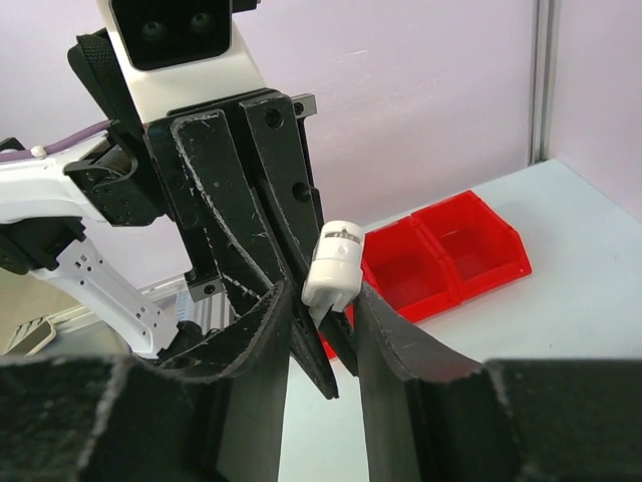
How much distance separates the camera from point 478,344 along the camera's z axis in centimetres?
58.0

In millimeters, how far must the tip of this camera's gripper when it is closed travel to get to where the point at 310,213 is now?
37

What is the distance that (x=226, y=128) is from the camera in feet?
0.518

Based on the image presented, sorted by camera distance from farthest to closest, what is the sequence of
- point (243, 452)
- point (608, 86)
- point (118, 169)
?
point (608, 86), point (118, 169), point (243, 452)

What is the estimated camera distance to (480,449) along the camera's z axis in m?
0.036

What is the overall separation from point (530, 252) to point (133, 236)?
2.567 feet

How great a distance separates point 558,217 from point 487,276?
0.710 feet

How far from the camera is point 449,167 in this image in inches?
33.18

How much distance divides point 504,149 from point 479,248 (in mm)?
272

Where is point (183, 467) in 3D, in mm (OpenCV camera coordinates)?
(-16, 26, 45)

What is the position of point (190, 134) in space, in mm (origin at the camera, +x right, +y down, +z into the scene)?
(-53, -43, 153)

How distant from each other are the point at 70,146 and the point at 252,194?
0.261 m

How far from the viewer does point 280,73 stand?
67.3 centimetres

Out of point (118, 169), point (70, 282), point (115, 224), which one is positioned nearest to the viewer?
point (118, 169)

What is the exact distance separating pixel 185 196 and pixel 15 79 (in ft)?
2.156

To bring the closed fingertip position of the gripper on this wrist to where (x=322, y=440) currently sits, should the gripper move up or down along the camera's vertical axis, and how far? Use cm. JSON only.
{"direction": "down", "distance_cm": 26.1}

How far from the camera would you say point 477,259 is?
686 mm

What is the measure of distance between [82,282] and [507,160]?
0.824 m

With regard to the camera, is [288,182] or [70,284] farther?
[70,284]

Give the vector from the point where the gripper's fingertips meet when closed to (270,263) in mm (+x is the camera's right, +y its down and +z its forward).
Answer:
(-21, -9, 10)

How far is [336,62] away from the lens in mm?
675

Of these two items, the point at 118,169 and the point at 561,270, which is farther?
the point at 561,270

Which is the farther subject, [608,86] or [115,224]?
[608,86]

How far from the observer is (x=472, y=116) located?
777mm

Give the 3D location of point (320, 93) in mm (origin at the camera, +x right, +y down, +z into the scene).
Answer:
(-9, -270, 705)

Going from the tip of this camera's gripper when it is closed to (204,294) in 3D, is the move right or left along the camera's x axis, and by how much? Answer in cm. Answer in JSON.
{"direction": "left", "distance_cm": 6.3}

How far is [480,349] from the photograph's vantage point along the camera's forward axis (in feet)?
1.883
